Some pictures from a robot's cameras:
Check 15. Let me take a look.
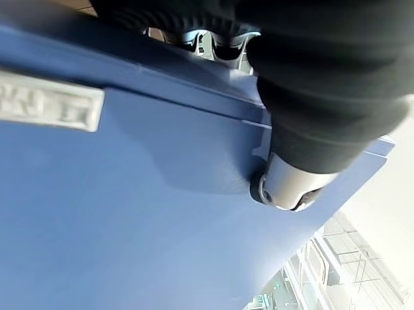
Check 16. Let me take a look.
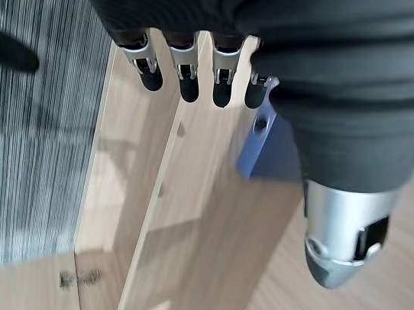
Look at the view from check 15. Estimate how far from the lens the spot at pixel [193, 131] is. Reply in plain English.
It's roughly 8.5 cm from the lens.
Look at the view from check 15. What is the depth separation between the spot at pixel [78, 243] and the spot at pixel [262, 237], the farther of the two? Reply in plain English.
Approximately 5.2 cm.
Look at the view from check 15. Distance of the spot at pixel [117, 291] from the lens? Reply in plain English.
About 13.0 cm.
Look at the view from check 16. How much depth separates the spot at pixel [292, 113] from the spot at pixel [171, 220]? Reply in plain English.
The spot at pixel [171, 220] sits 25.2 cm further back.
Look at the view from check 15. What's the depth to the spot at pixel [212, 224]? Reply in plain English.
12.3 cm from the camera.
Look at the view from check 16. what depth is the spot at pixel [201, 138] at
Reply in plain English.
It's roughly 28.0 cm from the lens.
